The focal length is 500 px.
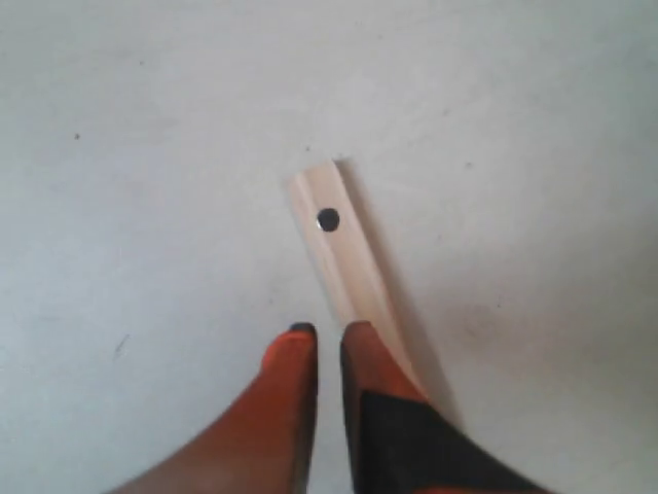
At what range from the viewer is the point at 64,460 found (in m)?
0.160

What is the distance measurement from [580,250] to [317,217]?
85 millimetres

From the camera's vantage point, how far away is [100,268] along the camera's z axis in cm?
16.4

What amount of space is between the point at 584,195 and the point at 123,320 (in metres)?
0.154

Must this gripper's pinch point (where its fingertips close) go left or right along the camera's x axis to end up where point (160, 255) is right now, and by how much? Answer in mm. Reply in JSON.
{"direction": "left", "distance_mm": 55}

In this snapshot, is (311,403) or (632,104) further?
(632,104)

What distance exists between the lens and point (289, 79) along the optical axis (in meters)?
0.167

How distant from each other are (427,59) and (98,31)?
10.8 centimetres

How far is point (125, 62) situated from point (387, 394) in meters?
0.139

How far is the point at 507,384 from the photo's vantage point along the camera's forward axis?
162 mm

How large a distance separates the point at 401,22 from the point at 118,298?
129mm

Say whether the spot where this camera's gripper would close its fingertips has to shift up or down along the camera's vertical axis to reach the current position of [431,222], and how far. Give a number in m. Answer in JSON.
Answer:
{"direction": "up", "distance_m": 0.032}

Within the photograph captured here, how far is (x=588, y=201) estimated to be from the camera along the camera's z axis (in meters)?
0.165

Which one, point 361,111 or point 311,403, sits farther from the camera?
point 361,111

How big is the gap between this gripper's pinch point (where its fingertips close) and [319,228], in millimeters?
54

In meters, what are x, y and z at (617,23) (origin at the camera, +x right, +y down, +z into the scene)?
(0.095, -0.066, 0.168)

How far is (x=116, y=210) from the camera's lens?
16.5 cm

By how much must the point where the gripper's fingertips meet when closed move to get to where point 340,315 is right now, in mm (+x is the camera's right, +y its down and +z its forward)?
(3, -3, 43)

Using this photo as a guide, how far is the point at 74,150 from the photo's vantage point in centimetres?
16.6

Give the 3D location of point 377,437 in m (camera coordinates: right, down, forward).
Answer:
(0.007, 0.030, 0.072)

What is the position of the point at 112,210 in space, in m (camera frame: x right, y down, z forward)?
(-0.069, -0.004, 0.165)

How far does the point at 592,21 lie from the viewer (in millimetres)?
168

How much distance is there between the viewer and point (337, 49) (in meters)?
0.168

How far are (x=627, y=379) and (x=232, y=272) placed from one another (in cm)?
13.0
